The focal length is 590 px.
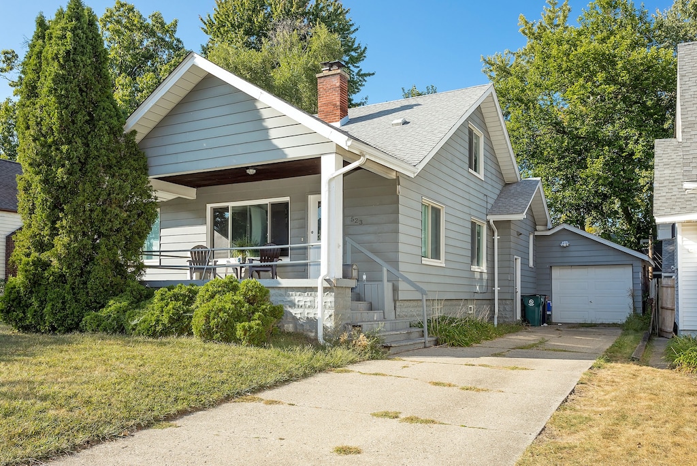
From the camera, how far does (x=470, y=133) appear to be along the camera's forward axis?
1606 centimetres

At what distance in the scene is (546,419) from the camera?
5578 mm

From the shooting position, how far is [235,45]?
32.6m

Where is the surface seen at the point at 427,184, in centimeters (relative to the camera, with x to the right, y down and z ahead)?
(173, -107, 1300)

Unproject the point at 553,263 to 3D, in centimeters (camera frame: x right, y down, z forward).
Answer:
(704, 106, 2030)

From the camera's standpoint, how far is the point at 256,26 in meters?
33.0

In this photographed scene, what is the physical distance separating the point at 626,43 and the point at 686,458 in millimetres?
23317

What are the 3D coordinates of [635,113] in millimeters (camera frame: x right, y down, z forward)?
(11506, -4791, 23719)

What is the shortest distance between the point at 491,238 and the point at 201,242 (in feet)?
27.1

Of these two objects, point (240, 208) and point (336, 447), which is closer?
point (336, 447)

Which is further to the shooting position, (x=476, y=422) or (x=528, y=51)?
(x=528, y=51)

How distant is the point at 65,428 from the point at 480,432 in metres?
3.39

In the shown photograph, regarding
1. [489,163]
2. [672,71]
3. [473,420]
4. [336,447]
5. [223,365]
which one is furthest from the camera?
[672,71]

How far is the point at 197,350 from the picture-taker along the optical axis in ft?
25.9

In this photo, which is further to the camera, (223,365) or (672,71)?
(672,71)

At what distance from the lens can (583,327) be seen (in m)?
18.0

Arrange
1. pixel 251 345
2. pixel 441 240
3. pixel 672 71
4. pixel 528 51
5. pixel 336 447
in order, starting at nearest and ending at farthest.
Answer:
pixel 336 447 < pixel 251 345 < pixel 441 240 < pixel 672 71 < pixel 528 51

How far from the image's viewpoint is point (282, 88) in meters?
27.5

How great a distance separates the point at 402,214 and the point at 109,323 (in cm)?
577

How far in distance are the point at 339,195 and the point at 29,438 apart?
20.5 ft

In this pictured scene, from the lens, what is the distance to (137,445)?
455 centimetres

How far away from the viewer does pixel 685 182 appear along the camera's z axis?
953 centimetres

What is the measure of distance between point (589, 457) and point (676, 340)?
6.70 metres
